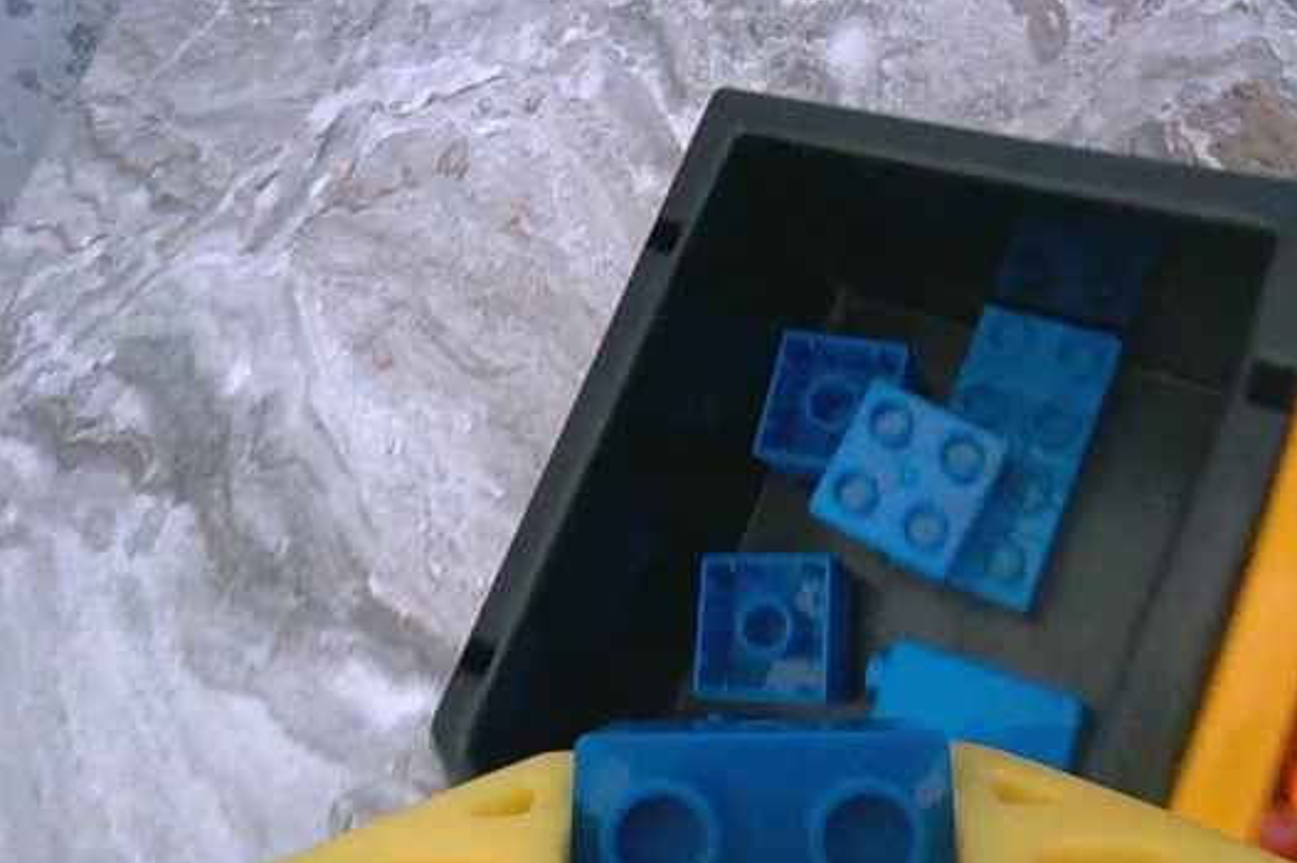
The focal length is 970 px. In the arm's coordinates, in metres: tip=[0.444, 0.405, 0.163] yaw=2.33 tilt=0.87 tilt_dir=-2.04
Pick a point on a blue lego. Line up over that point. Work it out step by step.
Blue lego: at (822, 383)
Spot straight below the gripper: (761, 799)
Offset right in the image ≈ -0.025 m (measured in the arm's xy plane; from this camera angle, the point appears right of the landing spot)
Offset up in the image ≈ 0.093 m
Image right, in the arm's axes = (cos(yaw), sin(yaw)) = (cos(2.33), sin(2.33)) = (-0.688, 0.725)
Image up, in the arm's axes = (-sin(yaw), cos(yaw)) = (-0.725, -0.688)
Move = offset right · image right + offset up · image up = -0.025 · (-0.688, 0.725) + 0.093 · (-0.725, -0.688) = (-0.050, -0.082) m
New position = tip + move = (0.444, 0.405) + (-0.050, -0.082) = (0.394, 0.323) m
Distance to move = √((-0.050)² + (-0.082)²) = 0.096 m
Lined up already (within 0.02 m)? 0.096 ≥ 0.02, so no
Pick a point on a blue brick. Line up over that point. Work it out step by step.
Blue brick: at (773, 607)
Spot straight below the gripper: (761, 799)
Offset right in the image ≈ -0.040 m
Offset up in the image ≈ 0.041 m
Image right, in the arm's axes = (cos(yaw), sin(yaw)) = (cos(2.33), sin(2.33)) = (-0.688, 0.725)
Image up, in the arm's axes = (-sin(yaw), cos(yaw)) = (-0.725, -0.688)
Move = offset right · image right + offset up · image up = -0.040 · (-0.688, 0.725) + 0.041 · (-0.725, -0.688) = (-0.002, -0.057) m
New position = tip + move = (0.444, 0.405) + (-0.002, -0.057) = (0.442, 0.348) m
Distance to move = √((-0.002)² + (-0.057)²) = 0.057 m
Lined up already (within 0.02 m)? 0.057 ≥ 0.02, so no
